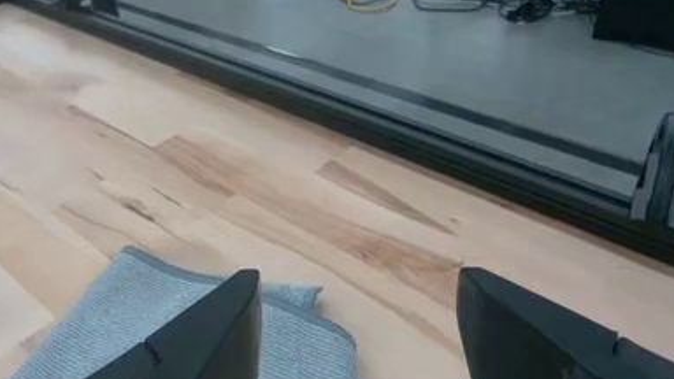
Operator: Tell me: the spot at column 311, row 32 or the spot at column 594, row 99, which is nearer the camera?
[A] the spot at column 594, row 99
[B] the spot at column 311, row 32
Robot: A
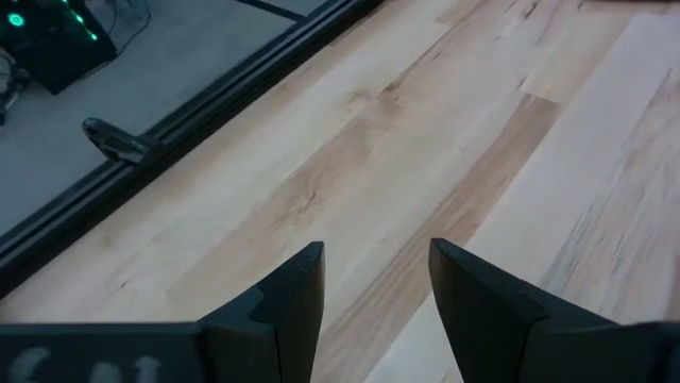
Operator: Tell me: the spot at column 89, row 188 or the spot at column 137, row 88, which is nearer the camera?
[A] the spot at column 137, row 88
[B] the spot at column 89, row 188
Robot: B
